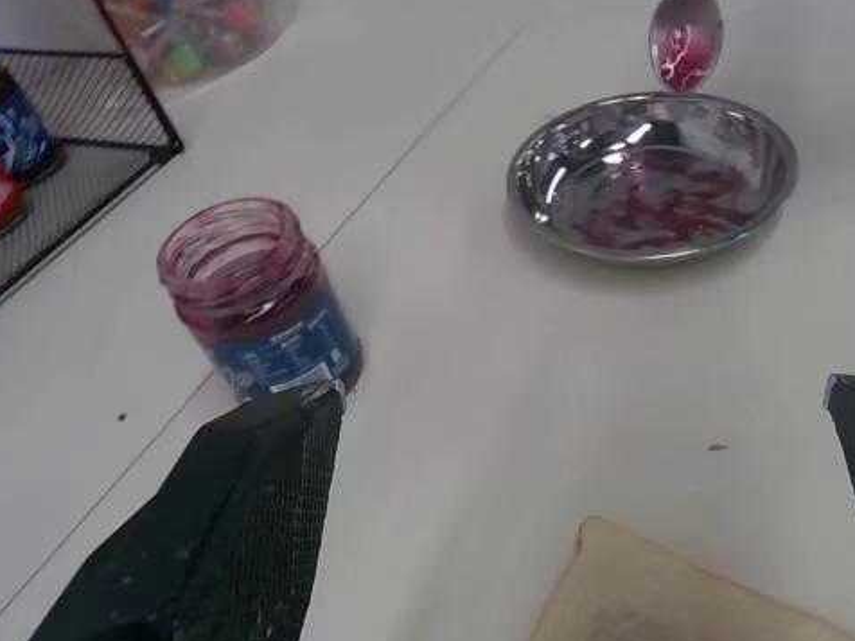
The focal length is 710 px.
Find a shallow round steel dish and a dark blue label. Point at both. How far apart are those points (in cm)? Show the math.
Shallow round steel dish: pixel (643, 178), depth ≈ 37.6 cm
Dark blue label: pixel (317, 349), depth ≈ 28.0 cm
Offset across the image ≈ 17.0 cm
Depth offset = 37.6 − 28.0 = 9.6 cm
Distance = √(offset across the image² + depth offset²) = √(17.0² + 9.6²) = 19.5 cm
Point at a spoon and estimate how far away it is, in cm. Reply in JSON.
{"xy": [687, 20], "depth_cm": 28.0}
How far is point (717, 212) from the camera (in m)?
0.349
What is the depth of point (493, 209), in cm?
38.5
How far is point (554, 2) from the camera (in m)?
0.558
